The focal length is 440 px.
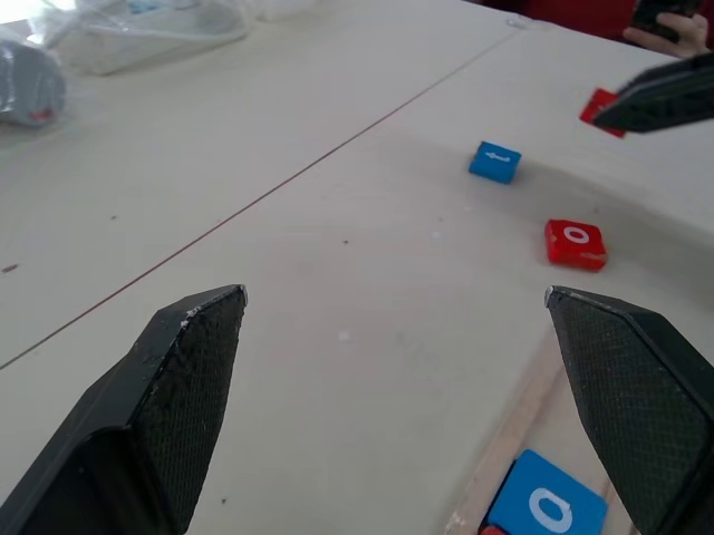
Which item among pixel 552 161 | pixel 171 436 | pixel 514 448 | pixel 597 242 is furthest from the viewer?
pixel 552 161

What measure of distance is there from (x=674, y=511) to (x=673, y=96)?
0.724 ft

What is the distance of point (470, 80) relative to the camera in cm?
41.0

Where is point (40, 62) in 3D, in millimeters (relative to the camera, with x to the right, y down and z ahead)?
(-182, -120, 250)

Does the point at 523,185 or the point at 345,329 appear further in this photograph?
the point at 523,185

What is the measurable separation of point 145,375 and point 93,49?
1.141 ft

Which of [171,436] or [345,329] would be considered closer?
[171,436]

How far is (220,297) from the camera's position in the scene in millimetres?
84

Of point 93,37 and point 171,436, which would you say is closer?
point 171,436

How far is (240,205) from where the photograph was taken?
0.812ft

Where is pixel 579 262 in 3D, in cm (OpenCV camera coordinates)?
(12.1, -0.4, 23.8)

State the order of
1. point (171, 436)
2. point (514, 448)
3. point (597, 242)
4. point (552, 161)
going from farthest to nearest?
point (552, 161), point (597, 242), point (514, 448), point (171, 436)

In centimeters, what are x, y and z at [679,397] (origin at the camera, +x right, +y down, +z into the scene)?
(4.5, 1.8, 6.1)

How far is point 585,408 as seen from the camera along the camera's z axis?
3.37 inches

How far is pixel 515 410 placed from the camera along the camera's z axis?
176mm

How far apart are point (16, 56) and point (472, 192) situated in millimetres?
276

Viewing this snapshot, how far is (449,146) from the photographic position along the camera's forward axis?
0.32 meters

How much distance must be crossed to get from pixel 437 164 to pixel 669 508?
0.26 metres

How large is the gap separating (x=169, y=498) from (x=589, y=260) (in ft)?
0.77

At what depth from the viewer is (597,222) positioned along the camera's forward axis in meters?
0.27

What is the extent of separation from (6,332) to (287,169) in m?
0.17

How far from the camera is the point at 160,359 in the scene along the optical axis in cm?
6.4

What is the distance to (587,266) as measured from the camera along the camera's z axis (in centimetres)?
23.9
